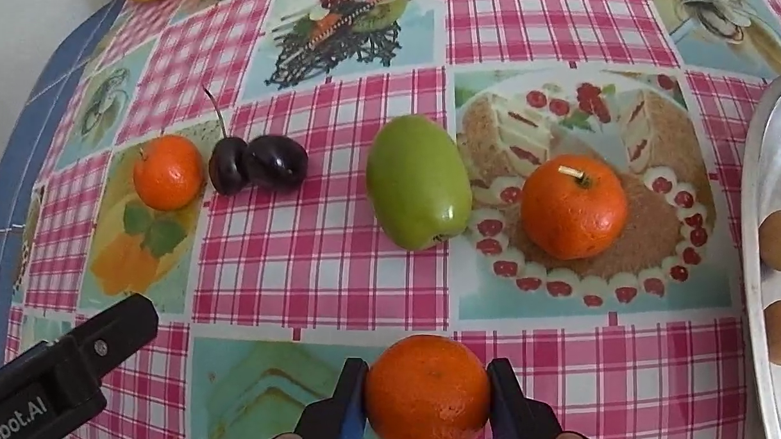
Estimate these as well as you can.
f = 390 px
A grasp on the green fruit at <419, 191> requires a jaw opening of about 34 millimeters.
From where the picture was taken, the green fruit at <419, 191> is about 125 millimeters away.
